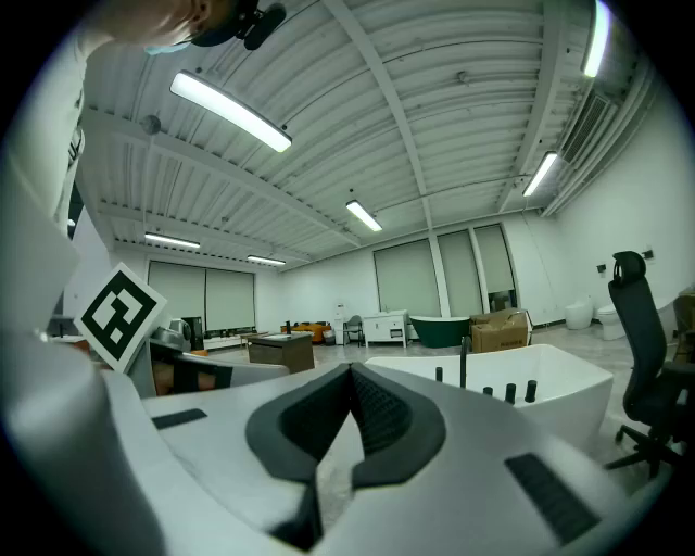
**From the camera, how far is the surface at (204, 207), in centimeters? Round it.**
Roughly 224 cm from the viewpoint.

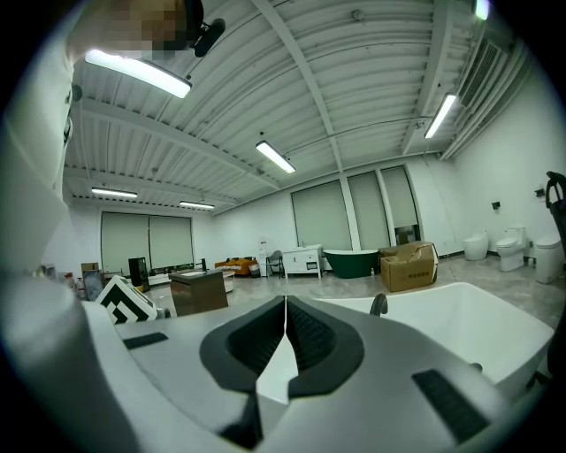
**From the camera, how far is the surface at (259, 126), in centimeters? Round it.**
Roughly 188 cm from the viewpoint.

